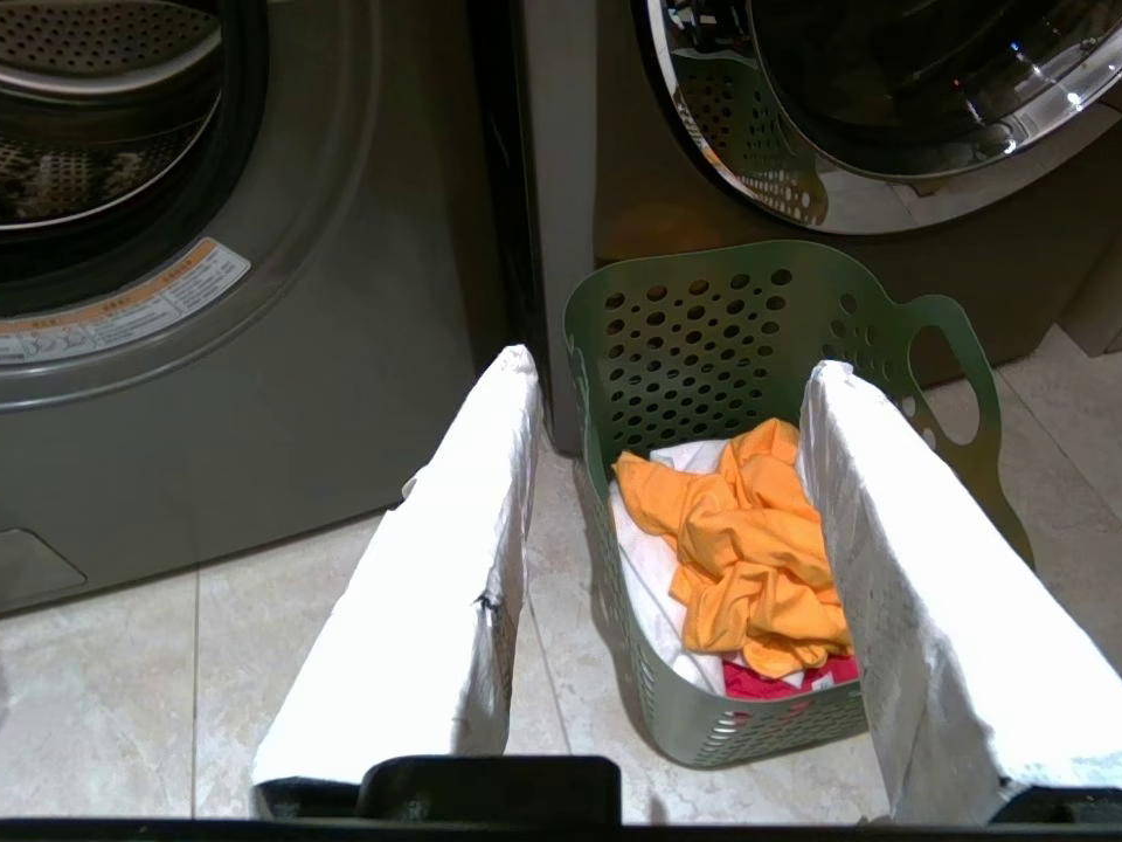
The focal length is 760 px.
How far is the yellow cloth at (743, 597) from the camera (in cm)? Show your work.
True size: about 18.3 cm
Endpoints: (712, 474), (763, 674)
Apparent size = sqrt((763 - 712)^2 + (674 - 474)^2) = 206 px
Distance = focal length * true size / apparent size = 760 * 18.3 / 206 = 67.5 cm
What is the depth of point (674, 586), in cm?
67.9
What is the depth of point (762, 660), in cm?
66.7
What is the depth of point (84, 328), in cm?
56.1
